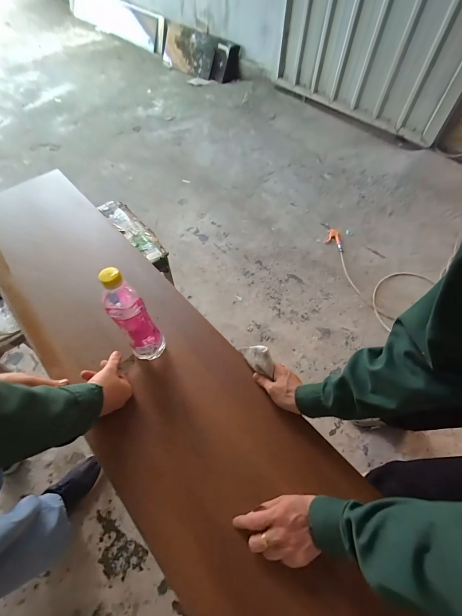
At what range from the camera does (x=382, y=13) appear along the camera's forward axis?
1776 mm

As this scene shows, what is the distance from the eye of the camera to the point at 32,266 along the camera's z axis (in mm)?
661

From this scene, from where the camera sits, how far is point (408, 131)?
2091 millimetres

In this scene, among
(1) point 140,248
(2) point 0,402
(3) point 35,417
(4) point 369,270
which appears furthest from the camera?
(4) point 369,270

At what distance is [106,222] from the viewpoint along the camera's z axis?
83.1 cm

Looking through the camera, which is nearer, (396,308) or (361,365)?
(361,365)

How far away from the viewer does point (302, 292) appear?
1.495 m

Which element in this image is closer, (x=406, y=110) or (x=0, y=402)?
(x=0, y=402)

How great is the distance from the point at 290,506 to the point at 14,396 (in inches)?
14.95

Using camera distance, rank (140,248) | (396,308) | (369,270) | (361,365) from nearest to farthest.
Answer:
(361,365) < (140,248) < (396,308) < (369,270)

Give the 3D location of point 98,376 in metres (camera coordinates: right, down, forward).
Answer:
(-0.223, 0.116, 0.474)

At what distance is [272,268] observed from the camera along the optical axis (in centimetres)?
156.7

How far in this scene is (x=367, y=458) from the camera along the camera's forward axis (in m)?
1.049

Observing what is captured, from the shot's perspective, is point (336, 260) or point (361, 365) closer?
point (361, 365)

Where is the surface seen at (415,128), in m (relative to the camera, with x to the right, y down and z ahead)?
(1.287, -1.244, 2.052)

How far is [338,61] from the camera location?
2.111 metres

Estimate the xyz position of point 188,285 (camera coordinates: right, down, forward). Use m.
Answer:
(-0.223, -0.116, 1.499)

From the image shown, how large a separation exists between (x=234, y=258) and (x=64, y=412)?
4.435ft

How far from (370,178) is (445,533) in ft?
7.050

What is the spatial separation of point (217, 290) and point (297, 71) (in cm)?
197.7

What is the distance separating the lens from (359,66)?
2.043 meters

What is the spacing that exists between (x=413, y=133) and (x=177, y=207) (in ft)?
5.728

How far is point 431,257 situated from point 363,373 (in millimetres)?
1486
